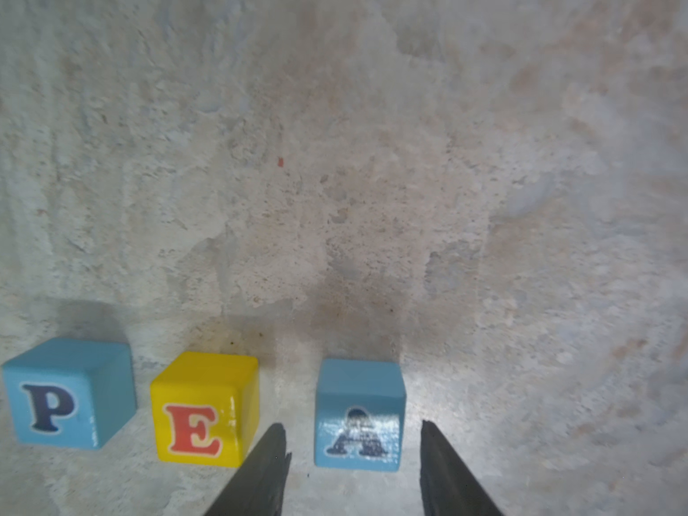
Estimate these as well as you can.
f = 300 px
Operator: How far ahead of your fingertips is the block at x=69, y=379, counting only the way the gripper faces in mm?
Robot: 6 millimetres
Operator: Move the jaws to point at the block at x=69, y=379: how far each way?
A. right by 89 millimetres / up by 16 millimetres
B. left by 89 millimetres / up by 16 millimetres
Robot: B
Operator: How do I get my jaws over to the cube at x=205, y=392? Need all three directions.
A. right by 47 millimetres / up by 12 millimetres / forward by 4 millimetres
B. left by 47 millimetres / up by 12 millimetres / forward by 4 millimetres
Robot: B
